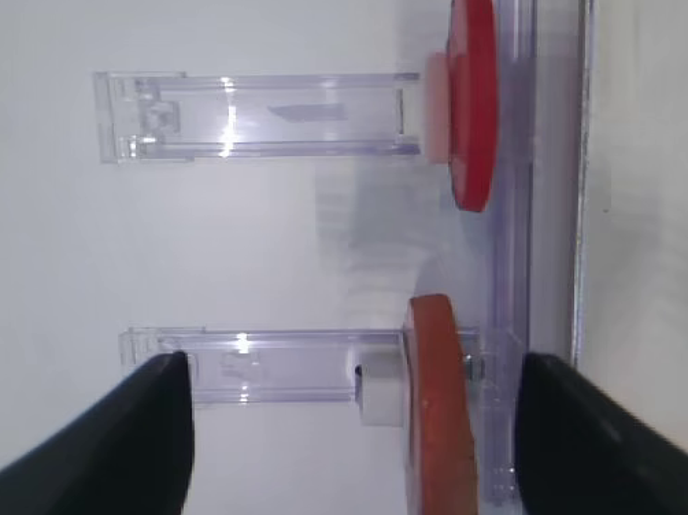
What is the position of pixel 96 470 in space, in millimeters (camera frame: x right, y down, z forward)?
(-29, 25, 82)

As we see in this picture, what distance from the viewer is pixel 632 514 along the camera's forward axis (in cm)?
7.6

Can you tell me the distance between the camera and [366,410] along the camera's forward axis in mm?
269

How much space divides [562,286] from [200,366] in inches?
6.62

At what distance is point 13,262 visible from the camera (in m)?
0.31

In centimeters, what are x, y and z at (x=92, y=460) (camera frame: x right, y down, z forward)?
(-3.0, 2.4, 8.3)

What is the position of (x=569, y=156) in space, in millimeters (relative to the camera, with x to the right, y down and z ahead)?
(97, -43, 287)

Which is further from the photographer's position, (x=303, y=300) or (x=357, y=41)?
(x=303, y=300)

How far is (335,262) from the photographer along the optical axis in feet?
0.99

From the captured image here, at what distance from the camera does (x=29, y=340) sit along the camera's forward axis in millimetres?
315

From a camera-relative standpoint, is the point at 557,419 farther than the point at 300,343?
No

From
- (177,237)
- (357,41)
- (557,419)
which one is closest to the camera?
(557,419)

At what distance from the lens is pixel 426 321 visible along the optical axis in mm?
236

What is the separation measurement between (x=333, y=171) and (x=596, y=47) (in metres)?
0.12

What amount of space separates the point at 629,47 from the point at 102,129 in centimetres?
22.7

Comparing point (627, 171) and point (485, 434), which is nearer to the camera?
point (627, 171)

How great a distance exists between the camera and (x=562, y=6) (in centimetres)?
27.4

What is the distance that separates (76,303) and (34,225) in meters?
0.04

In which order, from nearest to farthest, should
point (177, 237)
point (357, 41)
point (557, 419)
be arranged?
1. point (557, 419)
2. point (357, 41)
3. point (177, 237)

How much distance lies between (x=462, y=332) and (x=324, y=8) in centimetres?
15.5

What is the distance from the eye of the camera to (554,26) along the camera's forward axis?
0.28 m

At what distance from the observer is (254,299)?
1.007 feet

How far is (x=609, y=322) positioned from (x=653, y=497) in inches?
9.68
